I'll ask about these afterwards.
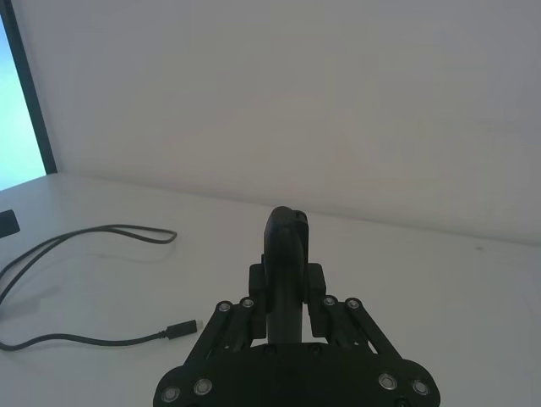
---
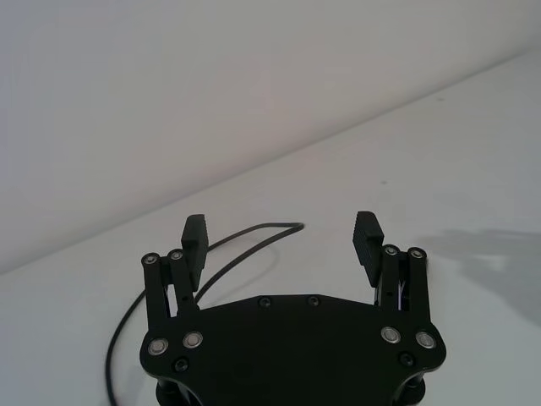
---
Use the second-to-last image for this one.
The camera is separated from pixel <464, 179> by 21.3 inches.
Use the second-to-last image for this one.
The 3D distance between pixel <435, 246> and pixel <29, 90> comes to 36.5 inches.
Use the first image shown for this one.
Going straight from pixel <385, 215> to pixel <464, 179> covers 5.5 inches.
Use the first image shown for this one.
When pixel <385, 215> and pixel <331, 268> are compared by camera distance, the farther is pixel <385, 215>.
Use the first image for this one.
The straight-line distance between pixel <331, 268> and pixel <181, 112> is 16.7 inches.
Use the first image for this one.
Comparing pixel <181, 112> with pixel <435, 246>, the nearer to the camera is pixel <435, 246>.
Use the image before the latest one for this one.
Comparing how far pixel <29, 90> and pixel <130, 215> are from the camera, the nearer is pixel <130, 215>.
